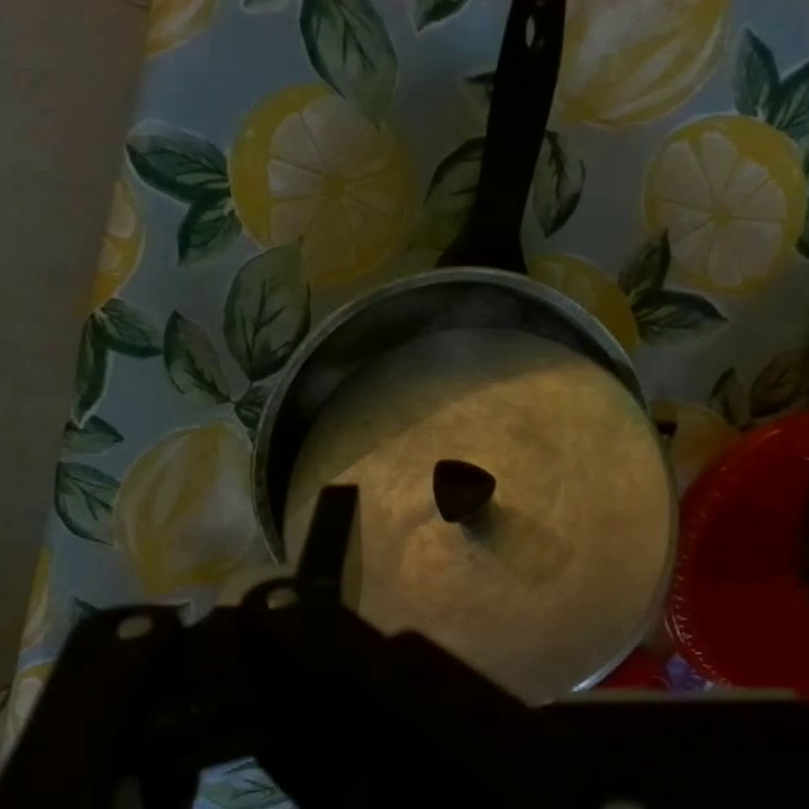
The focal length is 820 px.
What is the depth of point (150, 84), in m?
0.326
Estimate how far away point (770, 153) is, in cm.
36.2
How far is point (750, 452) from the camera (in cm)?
35.5
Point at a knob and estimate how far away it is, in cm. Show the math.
Location: (463, 490)
Opposite edges: (434, 491), (493, 491)
Apparent size = 493 - 434 = 59 px
True size: about 2.0 cm
Depth = focal length * true size / apparent size = 820 * 2.0 / 59 = 27.8 cm
